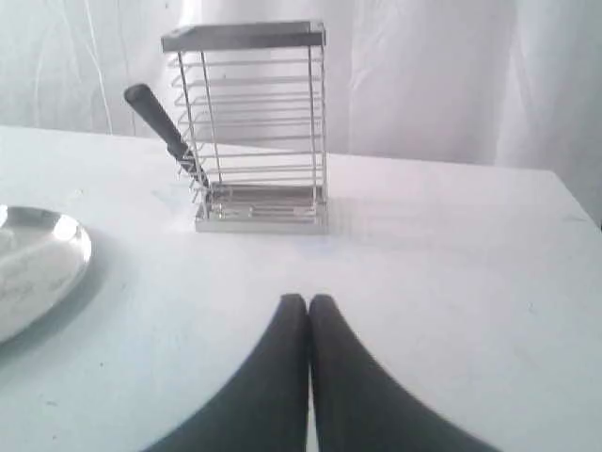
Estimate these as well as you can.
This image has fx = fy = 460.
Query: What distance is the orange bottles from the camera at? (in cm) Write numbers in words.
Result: Can't see any orange bottles
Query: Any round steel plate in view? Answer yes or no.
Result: Yes
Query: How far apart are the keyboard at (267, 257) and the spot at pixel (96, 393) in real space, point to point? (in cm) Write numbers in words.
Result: No keyboard visible
